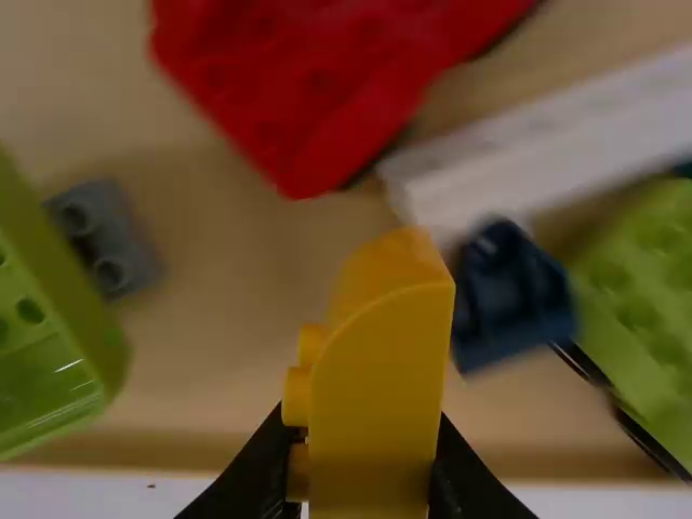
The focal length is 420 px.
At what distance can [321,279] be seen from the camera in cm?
13.0

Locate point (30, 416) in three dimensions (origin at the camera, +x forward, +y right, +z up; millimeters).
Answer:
(92, -71, -34)

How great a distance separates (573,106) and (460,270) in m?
0.054

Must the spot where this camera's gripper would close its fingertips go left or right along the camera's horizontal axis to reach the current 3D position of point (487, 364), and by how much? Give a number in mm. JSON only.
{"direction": "right", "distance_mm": 33}

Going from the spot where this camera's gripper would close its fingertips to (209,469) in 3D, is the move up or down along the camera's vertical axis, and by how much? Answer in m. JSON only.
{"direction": "down", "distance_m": 0.035}

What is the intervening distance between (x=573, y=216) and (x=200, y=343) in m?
0.120

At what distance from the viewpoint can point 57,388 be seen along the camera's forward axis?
0.300ft

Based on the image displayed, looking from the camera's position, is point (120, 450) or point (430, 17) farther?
point (120, 450)

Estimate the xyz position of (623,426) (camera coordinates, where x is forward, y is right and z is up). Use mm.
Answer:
(145, 93, -57)

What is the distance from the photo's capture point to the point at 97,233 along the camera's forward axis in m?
0.114

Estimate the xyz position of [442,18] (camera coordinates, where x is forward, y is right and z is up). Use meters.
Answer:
(0.090, 0.019, 0.052)

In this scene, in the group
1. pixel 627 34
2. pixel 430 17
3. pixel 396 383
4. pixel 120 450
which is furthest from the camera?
pixel 120 450

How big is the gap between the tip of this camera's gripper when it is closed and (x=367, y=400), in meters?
0.030

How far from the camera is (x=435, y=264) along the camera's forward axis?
0.068 meters

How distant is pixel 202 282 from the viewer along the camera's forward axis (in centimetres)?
12.8

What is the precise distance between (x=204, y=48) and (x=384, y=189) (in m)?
0.059

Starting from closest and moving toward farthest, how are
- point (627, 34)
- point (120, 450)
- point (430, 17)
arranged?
1. point (430, 17)
2. point (627, 34)
3. point (120, 450)

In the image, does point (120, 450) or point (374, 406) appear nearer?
point (374, 406)

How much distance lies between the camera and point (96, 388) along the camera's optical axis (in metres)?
0.091

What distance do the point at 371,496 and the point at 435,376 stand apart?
2.6 cm

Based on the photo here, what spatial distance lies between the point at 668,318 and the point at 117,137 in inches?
6.26

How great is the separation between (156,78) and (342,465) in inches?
4.26

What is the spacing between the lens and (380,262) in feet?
0.239

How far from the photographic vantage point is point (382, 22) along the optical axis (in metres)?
0.089

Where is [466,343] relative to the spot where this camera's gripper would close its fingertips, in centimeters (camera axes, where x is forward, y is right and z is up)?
(1.2, 2.8, 1.4)

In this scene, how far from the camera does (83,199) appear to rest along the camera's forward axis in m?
0.111

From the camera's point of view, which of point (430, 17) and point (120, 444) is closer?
point (430, 17)
